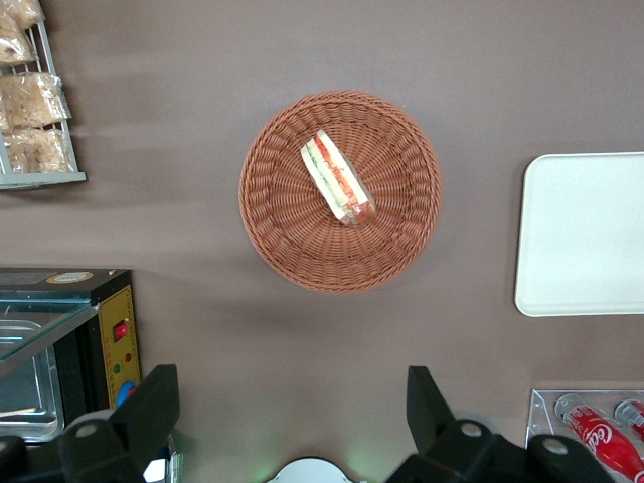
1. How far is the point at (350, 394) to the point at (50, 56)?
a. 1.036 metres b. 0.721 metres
b. 0.721 metres
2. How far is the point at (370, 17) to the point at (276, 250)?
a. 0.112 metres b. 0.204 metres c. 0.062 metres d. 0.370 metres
d. 0.370 metres
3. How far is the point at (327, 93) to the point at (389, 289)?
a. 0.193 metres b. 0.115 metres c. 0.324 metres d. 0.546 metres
c. 0.324 metres
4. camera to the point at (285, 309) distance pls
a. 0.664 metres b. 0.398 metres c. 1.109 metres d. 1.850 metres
a. 0.664 metres
